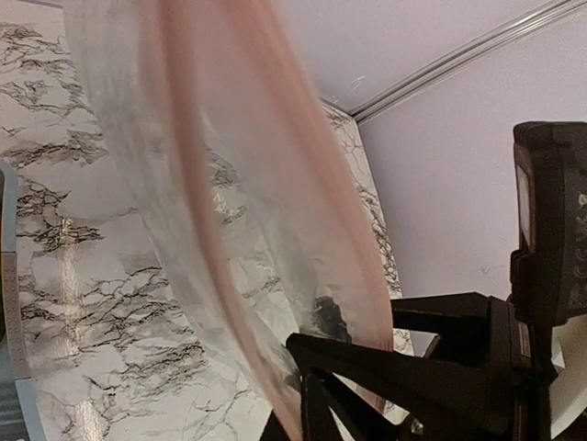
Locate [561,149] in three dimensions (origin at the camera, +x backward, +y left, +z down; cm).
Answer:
(-5.1, -6.1, -1.7)

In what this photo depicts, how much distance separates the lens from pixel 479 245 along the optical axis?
1.770ft

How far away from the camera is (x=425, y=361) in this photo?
8.9cm

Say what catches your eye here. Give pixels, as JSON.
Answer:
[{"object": "clear zip-top bag", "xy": [209, 230]}]

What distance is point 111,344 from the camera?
23.5 centimetres

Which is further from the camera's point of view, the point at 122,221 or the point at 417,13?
the point at 417,13

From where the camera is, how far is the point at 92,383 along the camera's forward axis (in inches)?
8.17

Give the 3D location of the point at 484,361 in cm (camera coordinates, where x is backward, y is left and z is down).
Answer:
(-8.4, -6.5, 4.7)

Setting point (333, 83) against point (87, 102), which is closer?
point (87, 102)

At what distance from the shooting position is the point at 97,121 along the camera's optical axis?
289mm

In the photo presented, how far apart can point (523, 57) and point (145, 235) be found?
754 mm

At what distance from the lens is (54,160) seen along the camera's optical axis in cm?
24.4

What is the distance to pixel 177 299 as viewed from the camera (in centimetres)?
29.8

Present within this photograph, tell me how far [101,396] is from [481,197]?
67.5cm

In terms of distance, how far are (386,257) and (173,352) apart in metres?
0.471

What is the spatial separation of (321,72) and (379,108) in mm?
204

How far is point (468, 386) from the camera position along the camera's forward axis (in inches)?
2.82
